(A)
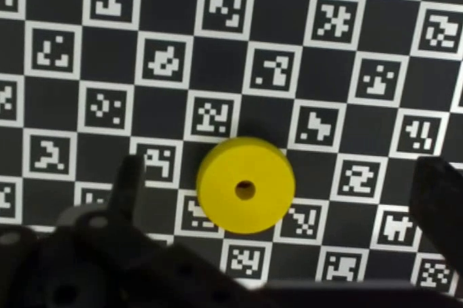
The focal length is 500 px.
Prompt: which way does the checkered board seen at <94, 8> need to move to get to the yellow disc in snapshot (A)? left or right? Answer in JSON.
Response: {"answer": "right"}

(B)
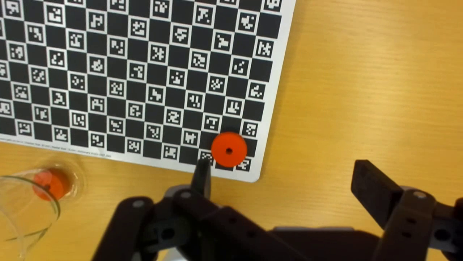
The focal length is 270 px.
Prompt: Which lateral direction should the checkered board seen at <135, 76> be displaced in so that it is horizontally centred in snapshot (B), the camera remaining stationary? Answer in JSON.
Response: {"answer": "right"}

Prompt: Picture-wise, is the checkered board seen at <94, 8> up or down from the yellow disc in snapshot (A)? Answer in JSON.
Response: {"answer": "up"}

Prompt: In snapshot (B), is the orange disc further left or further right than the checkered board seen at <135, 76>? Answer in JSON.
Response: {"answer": "right"}

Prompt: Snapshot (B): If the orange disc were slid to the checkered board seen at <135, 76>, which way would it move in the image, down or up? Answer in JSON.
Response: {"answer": "up"}

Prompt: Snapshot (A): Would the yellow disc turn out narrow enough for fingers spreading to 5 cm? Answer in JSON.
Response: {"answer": true}

